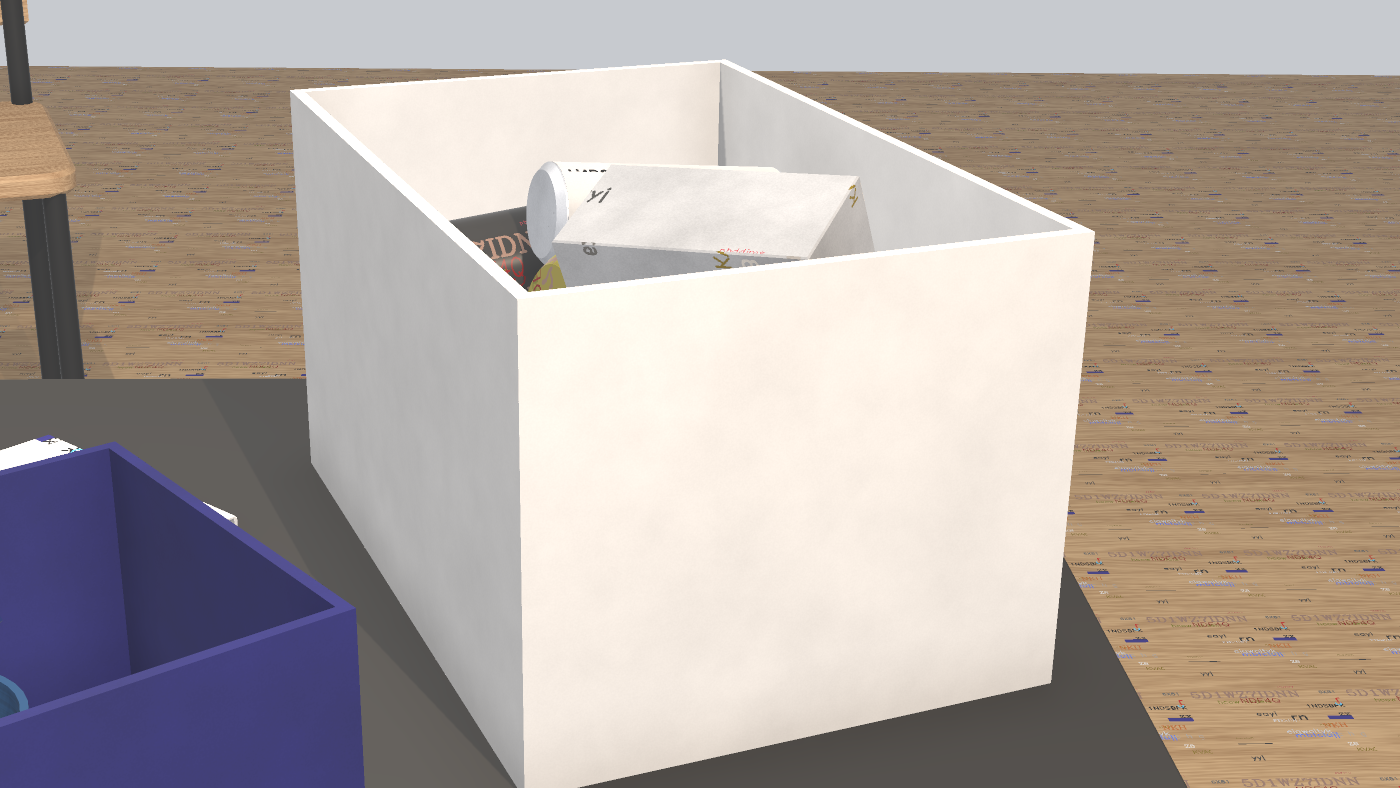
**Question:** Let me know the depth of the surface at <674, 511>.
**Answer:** 792 millimeters

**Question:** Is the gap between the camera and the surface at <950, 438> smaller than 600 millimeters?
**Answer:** No

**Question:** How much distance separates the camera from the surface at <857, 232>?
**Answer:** 838 millimeters

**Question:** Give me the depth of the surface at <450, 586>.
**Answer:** 877 millimeters

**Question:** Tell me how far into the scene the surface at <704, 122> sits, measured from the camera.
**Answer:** 1155 millimeters

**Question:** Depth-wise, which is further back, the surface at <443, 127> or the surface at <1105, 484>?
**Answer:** The surface at <1105, 484>

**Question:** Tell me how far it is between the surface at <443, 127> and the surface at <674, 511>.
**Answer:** 381 millimeters

